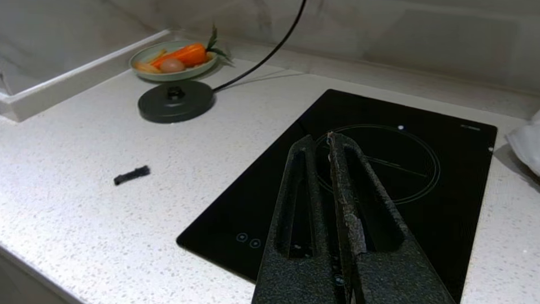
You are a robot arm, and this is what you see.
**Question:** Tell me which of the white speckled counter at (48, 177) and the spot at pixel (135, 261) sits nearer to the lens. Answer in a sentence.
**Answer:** Of the white speckled counter at (48, 177) and the spot at pixel (135, 261), the shallower in depth is the spot at pixel (135, 261).

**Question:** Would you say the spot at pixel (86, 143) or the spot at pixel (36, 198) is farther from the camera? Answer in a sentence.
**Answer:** Of the two, the spot at pixel (86, 143) and the spot at pixel (36, 198), the farther is the spot at pixel (86, 143).

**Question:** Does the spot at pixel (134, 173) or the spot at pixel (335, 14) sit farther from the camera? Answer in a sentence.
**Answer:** In this photo, of the spot at pixel (134, 173) and the spot at pixel (335, 14), the more distant one is the spot at pixel (335, 14).

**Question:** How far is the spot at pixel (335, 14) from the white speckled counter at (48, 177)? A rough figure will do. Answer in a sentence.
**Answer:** The real-world distance between the spot at pixel (335, 14) and the white speckled counter at (48, 177) is approximately 54 centimeters.

